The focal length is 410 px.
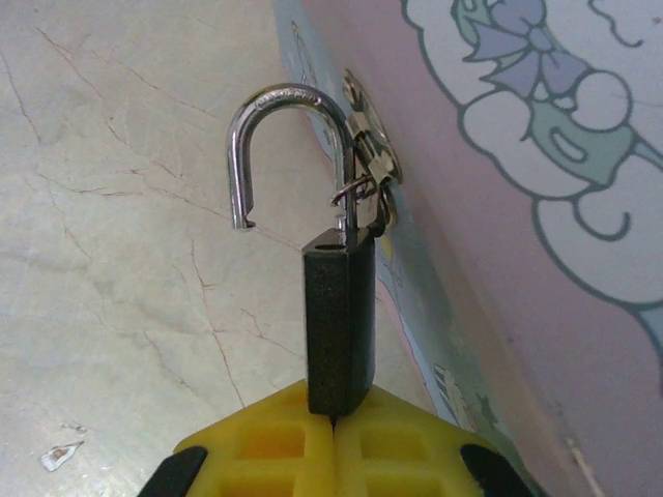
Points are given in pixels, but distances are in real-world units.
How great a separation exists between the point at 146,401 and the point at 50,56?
0.14 meters

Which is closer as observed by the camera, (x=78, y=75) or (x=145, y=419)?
(x=145, y=419)

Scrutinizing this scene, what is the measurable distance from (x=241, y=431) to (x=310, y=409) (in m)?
0.01

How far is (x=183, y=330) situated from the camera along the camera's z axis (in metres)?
0.12

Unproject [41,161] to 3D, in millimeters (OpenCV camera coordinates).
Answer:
(-101, -31, 143)

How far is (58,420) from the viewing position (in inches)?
4.52

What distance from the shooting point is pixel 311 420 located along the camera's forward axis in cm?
7.2

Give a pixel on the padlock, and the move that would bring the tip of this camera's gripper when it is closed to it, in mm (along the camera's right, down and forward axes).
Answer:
(337, 322), offset (0, -22, -22)

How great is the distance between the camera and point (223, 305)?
124 millimetres

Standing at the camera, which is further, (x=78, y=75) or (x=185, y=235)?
(x=78, y=75)

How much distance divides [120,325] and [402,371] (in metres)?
0.09

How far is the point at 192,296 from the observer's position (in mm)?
126

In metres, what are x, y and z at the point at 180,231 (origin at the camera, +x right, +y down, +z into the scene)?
(-0.048, -0.006, 0.133)

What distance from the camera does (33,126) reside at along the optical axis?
147mm

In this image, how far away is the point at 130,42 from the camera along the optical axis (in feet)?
0.52

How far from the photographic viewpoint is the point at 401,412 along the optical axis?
75 mm

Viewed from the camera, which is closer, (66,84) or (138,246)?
(138,246)

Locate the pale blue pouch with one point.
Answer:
(539, 207)

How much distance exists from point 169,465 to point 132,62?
5.94 inches
